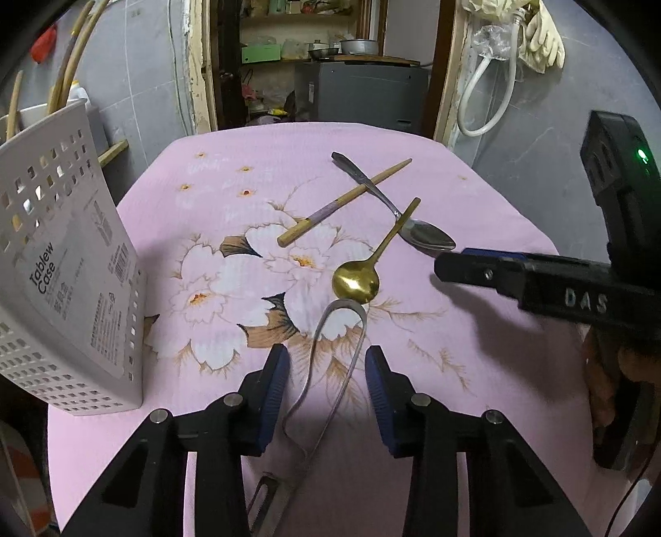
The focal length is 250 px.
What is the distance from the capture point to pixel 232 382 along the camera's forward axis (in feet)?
0.374

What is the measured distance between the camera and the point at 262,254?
168 mm

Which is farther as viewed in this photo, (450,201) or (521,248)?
(450,201)

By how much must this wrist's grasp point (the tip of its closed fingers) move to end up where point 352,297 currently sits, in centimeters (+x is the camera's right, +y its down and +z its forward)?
(1.5, -2.9, 1.8)

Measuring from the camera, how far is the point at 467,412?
10.6 cm

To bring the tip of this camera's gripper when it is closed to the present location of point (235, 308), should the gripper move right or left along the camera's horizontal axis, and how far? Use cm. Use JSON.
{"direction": "left", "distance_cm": 5.3}

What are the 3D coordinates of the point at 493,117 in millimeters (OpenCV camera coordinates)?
(472, -482, 482)

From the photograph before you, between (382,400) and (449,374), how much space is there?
0.058 m

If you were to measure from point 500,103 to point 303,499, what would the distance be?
34.56 inches

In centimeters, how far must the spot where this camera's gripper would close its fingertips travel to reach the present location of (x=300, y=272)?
5.6

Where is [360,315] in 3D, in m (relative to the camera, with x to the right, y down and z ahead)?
(0.019, 0.016, 0.142)

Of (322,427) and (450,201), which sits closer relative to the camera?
(322,427)

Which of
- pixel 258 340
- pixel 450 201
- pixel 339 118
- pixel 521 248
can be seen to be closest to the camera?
pixel 258 340

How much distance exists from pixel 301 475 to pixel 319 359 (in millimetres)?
59

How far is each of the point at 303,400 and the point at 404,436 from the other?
5.8cm

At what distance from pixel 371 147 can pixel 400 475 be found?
0.340m

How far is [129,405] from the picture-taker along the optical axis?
0.301 feet

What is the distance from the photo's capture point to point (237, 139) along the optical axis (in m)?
0.279

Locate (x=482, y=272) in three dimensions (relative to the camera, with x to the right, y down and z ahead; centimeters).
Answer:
(8.4, -0.8, 11.8)

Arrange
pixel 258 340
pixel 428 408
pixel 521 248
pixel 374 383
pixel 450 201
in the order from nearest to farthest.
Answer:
pixel 428 408 < pixel 374 383 < pixel 258 340 < pixel 521 248 < pixel 450 201

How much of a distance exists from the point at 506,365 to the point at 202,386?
0.568 feet

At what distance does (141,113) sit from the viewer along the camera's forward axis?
15.72 inches

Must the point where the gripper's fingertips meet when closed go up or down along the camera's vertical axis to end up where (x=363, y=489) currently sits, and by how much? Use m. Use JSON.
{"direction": "down", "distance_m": 0.054}

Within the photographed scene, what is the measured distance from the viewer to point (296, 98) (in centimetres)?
109.0

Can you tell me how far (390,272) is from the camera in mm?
163

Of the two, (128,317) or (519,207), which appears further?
(519,207)

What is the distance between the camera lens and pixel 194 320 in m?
0.134
